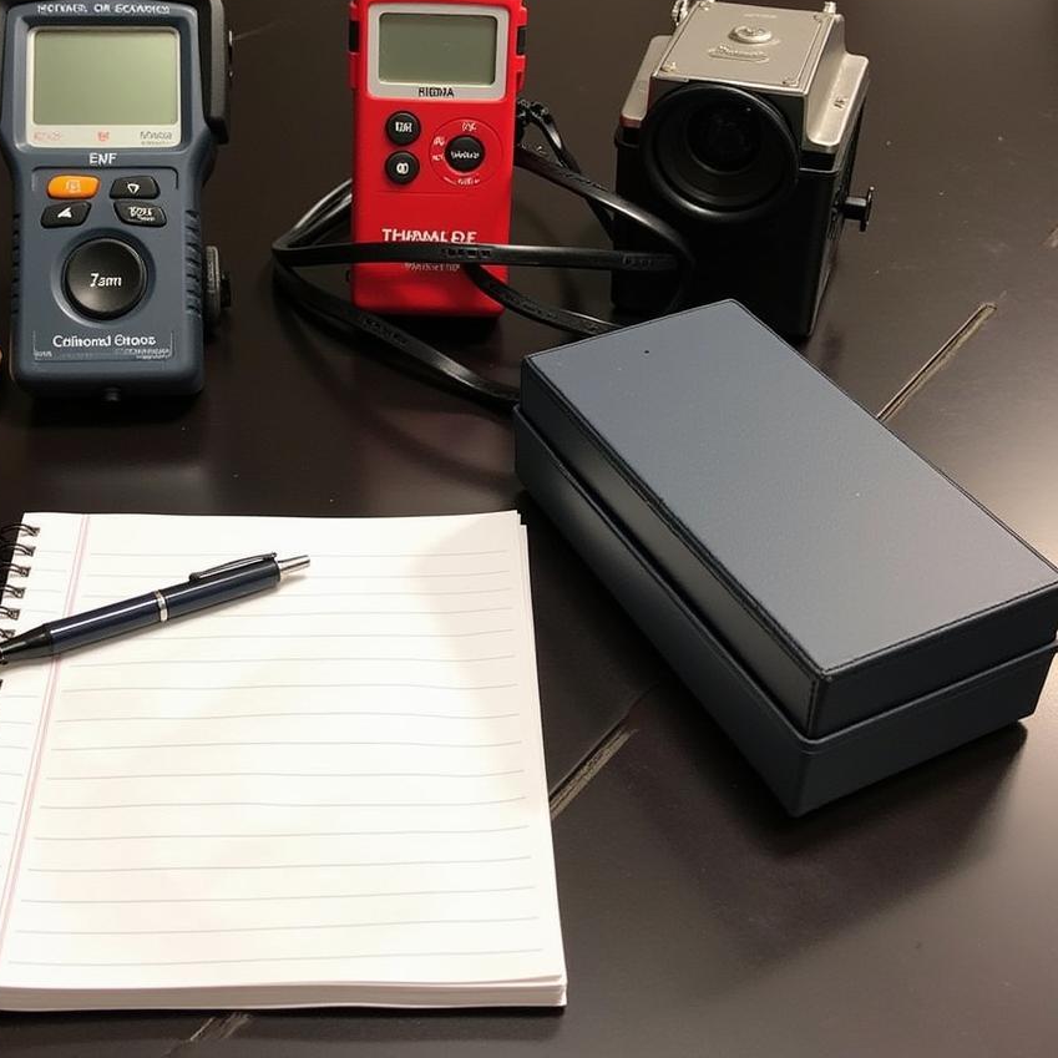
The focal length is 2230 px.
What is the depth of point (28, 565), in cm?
93.7
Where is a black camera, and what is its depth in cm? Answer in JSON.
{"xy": [744, 155], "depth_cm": 102.8}
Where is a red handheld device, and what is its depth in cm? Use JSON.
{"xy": [434, 101], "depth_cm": 104.6}
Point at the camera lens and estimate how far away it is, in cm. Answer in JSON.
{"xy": [719, 151], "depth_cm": 103.3}
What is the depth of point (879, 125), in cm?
126.4
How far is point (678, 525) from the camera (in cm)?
86.7
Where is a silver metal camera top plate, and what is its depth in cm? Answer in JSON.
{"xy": [747, 46], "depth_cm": 102.9}
